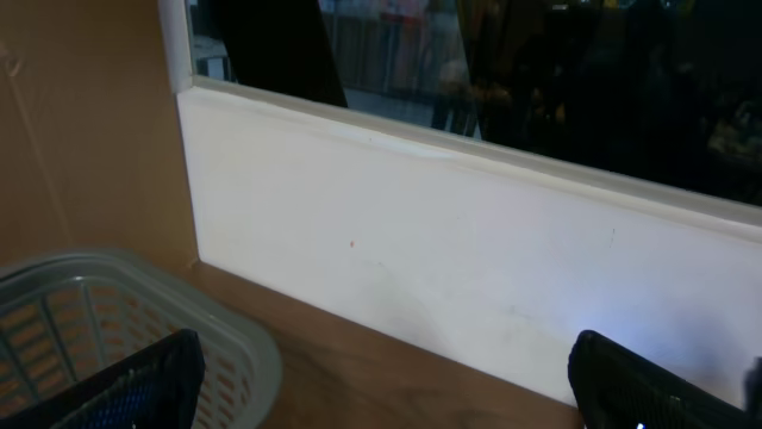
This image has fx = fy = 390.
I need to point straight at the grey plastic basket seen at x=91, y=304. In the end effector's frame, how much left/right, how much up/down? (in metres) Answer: Left 0.313 metres, down 0.193 metres.
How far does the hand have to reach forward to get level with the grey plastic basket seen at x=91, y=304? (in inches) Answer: Roughly 10.0 inches.
